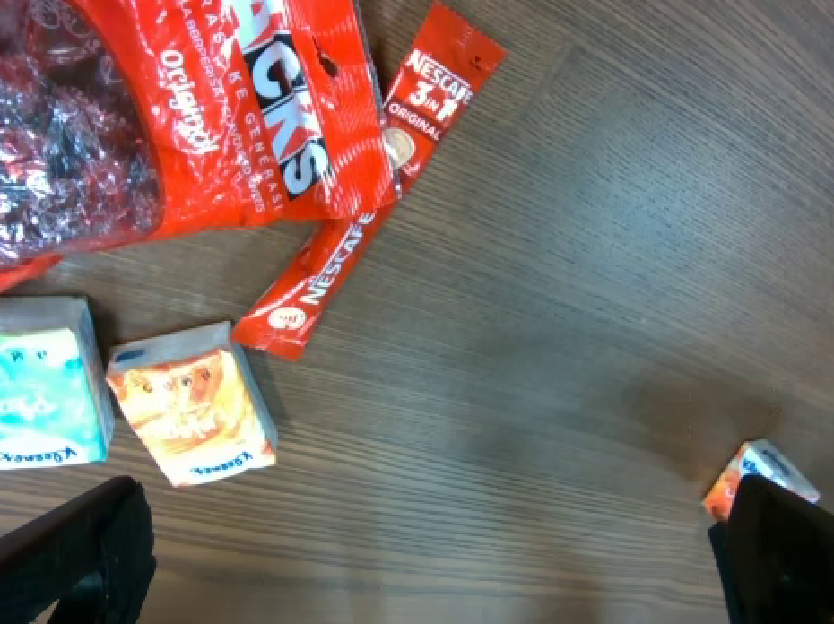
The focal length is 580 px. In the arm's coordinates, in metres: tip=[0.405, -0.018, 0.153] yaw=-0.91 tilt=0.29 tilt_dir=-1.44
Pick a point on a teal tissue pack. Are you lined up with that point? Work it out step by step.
Teal tissue pack: pixel (11, 357)
Going straight down, the gripper lands at: (340, 176)
Gap right in the image ≈ -0.126 m
Gap up in the image ≈ -0.056 m
Image right, in the arm's axes = (cos(yaw), sin(yaw)) = (cos(-0.91), sin(-0.91)) = (0.614, -0.790)
Image up, in the arm's axes = (-sin(yaw), cos(yaw)) = (0.790, 0.614)
Move = gap right × image right + gap up × image up = -0.126 × (0.614, -0.790) + (-0.056) × (0.790, 0.614) = (-0.122, 0.065) m
Goal = tip + move = (0.405, -0.018) + (-0.122, 0.065) = (0.283, 0.047) m
Length of the move = √((-0.122)² + 0.065²) = 0.138 m
Lined up (within 0.02 m)? 0.138 ≥ 0.02, so no
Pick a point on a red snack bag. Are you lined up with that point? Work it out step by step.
Red snack bag: pixel (106, 112)
Going straight down, the gripper lands at: (340, 176)
Gap right in the image ≈ -0.065 m
Gap up in the image ≈ 0.033 m
Image right, in the arm's axes = (cos(yaw), sin(yaw)) = (cos(-0.91), sin(-0.91)) = (0.614, -0.790)
Image up, in the arm's axes = (-sin(yaw), cos(yaw)) = (0.790, 0.614)
Move = gap right × image right + gap up × image up = -0.065 × (0.614, -0.790) + 0.033 × (0.790, 0.614) = (-0.014, 0.072) m
Goal = tip + move = (0.405, -0.018) + (-0.014, 0.072) = (0.391, 0.054) m
Length of the move = √((-0.014)² + 0.072²) = 0.073 m
Lined up (within 0.02 m)? 0.073 ≥ 0.02, so no
